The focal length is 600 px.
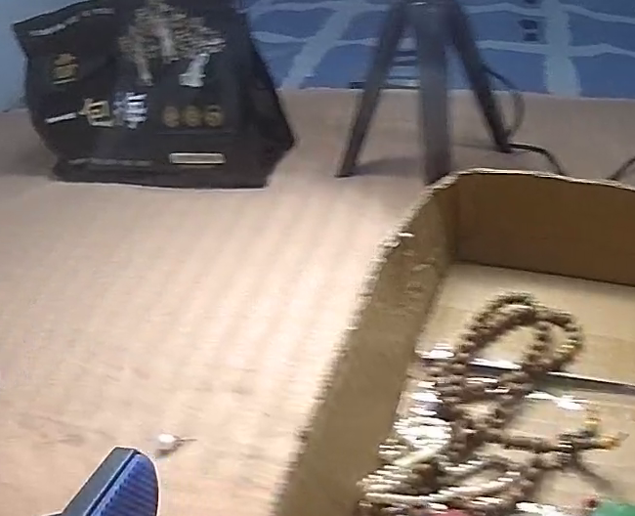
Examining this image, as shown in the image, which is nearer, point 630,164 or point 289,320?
point 289,320

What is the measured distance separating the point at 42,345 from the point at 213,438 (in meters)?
0.152

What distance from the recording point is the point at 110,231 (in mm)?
450

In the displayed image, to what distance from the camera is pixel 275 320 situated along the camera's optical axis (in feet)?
1.145

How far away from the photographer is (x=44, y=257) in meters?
0.442

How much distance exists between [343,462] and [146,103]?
34.8 centimetres

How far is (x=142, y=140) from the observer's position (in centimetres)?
48.1

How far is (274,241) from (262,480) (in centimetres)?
18.1

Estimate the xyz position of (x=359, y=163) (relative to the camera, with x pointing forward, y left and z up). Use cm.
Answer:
(46.6, -3.3, 7.4)

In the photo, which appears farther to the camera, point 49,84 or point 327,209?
point 49,84

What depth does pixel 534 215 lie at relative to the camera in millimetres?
316

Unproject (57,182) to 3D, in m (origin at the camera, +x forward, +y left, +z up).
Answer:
(0.531, 0.249, 0.072)

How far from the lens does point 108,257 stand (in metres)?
0.425

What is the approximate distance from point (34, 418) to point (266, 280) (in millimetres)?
168

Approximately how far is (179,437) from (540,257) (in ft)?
0.729

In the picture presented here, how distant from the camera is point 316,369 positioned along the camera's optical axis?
314mm

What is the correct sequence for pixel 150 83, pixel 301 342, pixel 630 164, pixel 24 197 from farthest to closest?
pixel 24 197 → pixel 150 83 → pixel 630 164 → pixel 301 342

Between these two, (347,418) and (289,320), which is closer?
(347,418)

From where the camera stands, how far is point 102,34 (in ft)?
1.475

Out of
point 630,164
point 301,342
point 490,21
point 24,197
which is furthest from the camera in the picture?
point 490,21

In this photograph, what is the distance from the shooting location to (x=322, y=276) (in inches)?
14.63

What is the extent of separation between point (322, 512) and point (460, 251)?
0.610 ft

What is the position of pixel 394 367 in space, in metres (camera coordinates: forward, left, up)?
(0.278, -0.036, -0.052)
